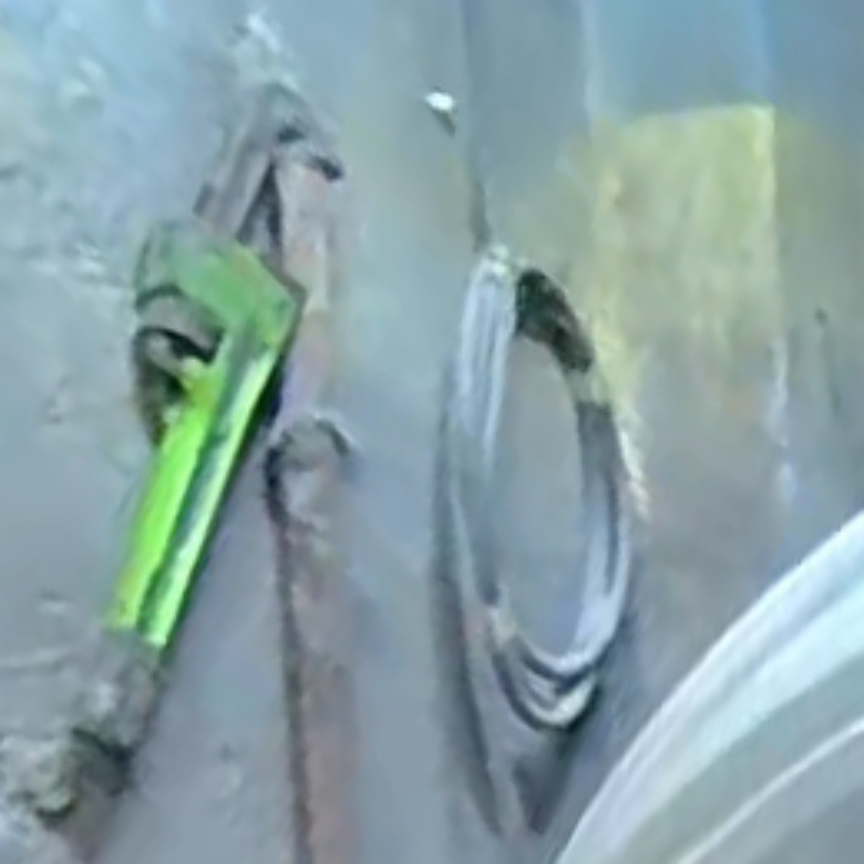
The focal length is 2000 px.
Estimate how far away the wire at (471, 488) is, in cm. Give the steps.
Endpoints: (516, 257), (559, 730)
True size ≈ 23.1 cm
Size in the image = sqrt((559 - 516)^2 + (730 - 257)^2) = 475 px
Distance = focal length * true size / size in the image = 2000 * 23.1 / 475 = 97.3 cm
